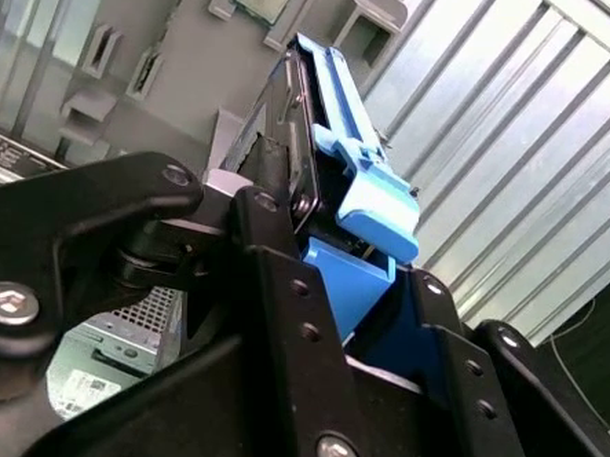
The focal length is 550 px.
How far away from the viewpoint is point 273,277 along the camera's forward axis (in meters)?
0.088

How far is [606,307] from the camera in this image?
1.700 meters

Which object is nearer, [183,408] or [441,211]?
[183,408]

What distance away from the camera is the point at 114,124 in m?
0.450

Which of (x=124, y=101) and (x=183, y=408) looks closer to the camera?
(x=183, y=408)

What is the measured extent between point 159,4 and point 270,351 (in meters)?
0.390

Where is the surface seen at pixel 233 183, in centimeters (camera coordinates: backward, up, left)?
(-12.6, 1.0, 1.7)

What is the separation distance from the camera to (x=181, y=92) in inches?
17.28

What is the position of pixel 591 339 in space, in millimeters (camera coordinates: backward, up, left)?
(-1756, -350, -900)

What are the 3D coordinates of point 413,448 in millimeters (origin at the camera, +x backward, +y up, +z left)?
(-81, -33, -16)

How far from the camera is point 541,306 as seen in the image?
23.17 inches

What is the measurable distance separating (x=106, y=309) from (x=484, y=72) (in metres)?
0.423

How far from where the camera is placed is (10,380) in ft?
0.207

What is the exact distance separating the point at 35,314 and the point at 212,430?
26 mm

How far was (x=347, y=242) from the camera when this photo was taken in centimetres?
12.9

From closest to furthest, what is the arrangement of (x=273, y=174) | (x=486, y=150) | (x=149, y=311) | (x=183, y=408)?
(x=183, y=408) < (x=273, y=174) < (x=149, y=311) < (x=486, y=150)

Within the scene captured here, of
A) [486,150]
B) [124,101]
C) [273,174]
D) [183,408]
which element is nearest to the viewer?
[183,408]

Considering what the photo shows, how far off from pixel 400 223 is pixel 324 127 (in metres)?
0.047

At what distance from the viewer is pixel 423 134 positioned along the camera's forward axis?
47.9cm

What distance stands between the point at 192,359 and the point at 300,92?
4.97 inches

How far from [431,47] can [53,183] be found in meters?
0.404

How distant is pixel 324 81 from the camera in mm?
194

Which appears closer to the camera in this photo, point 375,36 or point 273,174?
point 273,174
